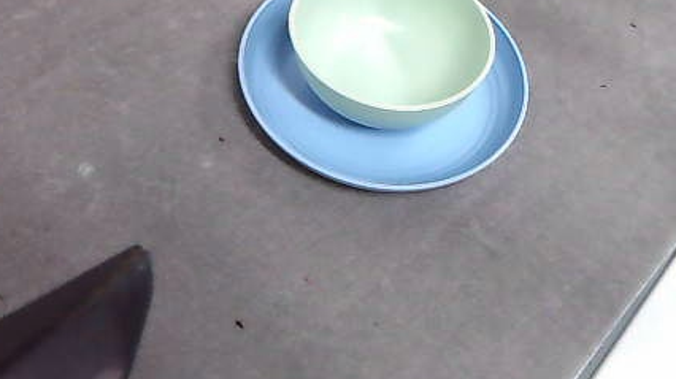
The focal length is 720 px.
[request] Which way — left or right — should the gripper slide to line up with the bowl near column 394, row 40?
[reply] Left
[request] If the plate near column 429, row 156 marks the destination, how far should the bowl near column 394, row 40 travel left/right, up/down and forward/back as the camera sees it?
[reply] 26 millimeters to the right, 82 millimeters down, 60 millimeters back
